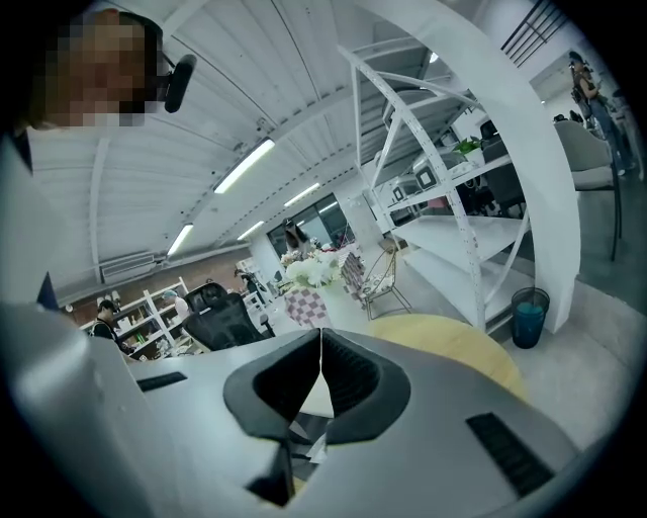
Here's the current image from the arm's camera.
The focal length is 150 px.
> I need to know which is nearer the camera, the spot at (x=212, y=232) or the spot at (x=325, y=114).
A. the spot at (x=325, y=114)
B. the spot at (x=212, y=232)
A
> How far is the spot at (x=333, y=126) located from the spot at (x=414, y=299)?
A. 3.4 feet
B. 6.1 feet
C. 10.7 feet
C
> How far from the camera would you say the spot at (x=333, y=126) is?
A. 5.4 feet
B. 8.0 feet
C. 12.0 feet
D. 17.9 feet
B
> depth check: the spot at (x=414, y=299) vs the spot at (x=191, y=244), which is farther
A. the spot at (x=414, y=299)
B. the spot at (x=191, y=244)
B
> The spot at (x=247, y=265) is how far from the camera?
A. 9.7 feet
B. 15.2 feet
B
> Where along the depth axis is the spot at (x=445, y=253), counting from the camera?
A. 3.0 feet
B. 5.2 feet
A
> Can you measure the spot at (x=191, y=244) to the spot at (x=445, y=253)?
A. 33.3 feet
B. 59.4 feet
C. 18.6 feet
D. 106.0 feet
C
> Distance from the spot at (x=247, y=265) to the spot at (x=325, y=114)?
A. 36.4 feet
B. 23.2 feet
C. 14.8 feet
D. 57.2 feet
C
